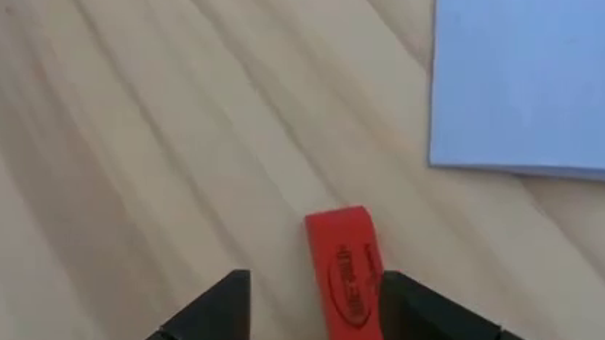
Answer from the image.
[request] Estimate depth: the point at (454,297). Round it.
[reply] 0.16 metres
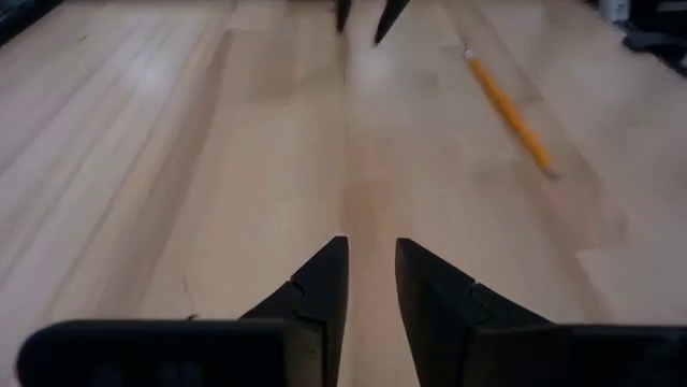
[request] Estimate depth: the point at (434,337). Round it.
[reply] 0.07 metres
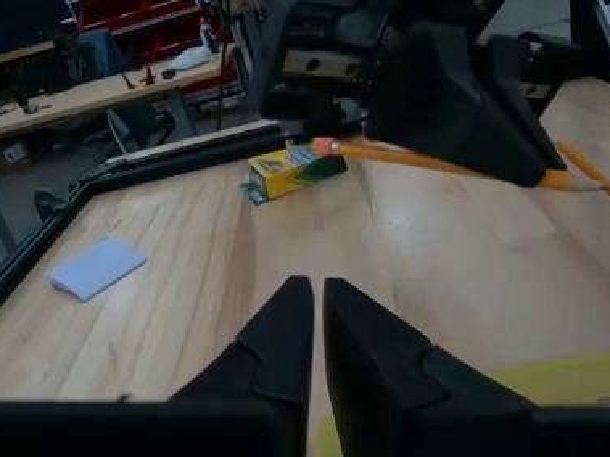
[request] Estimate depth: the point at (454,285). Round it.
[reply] 0.38 metres
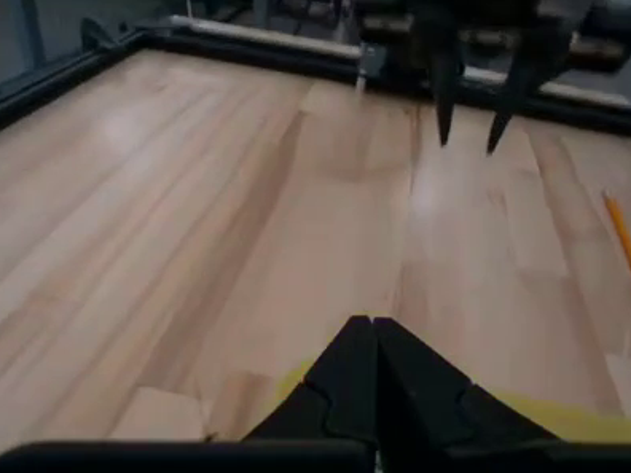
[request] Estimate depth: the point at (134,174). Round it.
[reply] 0.45 metres
